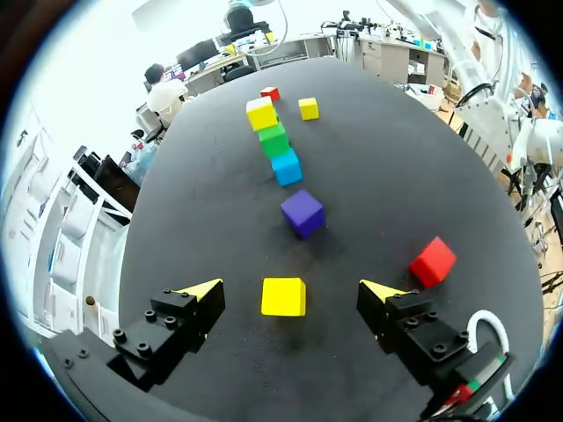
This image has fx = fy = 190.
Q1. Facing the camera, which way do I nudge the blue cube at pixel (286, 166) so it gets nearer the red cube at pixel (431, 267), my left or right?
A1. left

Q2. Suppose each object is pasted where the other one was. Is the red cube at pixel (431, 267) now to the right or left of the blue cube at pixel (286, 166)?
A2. left

